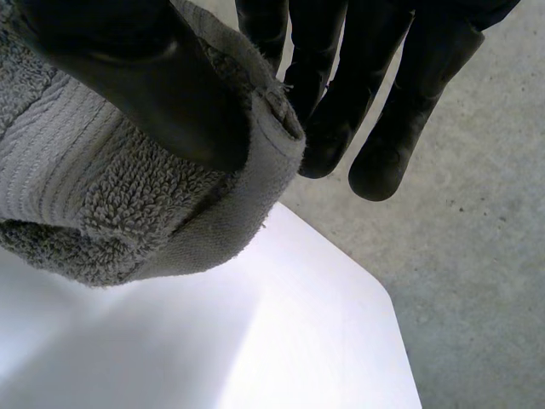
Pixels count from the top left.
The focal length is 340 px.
The point at (144, 341) appears at a camera distance of 23.1 cm.
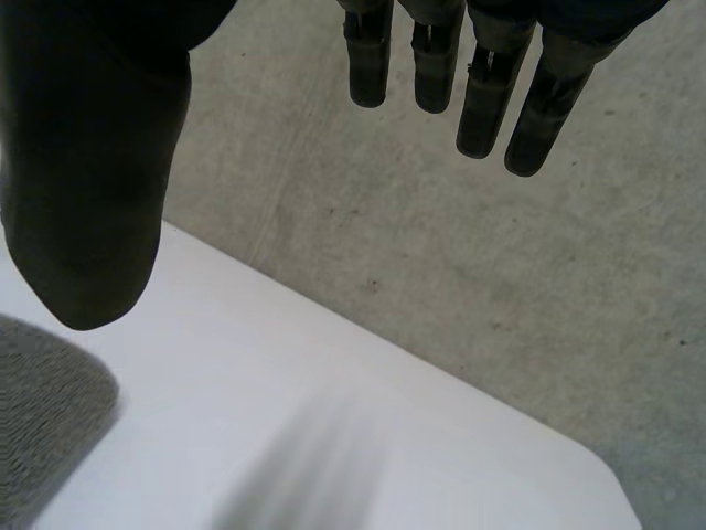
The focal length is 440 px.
The point at (464, 237) appears at a camera distance of 66.0 cm.
